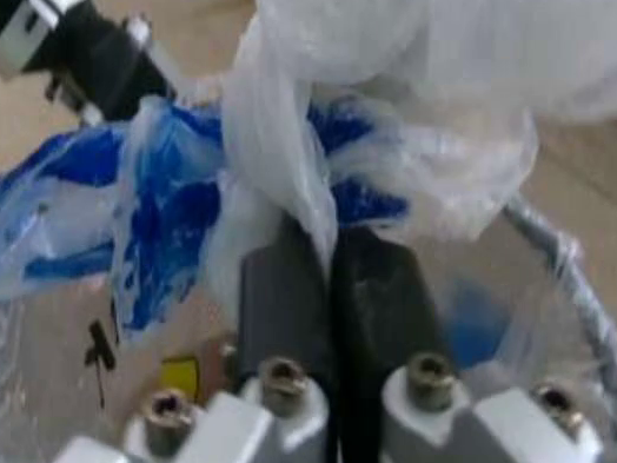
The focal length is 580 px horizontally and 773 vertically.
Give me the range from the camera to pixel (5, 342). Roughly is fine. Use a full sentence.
Measured from the camera, pixel (5, 342) is 19 cm away.
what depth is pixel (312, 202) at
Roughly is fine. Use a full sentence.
In camera coordinates, pixel (312, 202) has a depth of 11 cm.
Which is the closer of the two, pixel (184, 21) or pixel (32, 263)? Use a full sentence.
Of pixel (184, 21) and pixel (32, 263), nearest the camera position is pixel (32, 263).
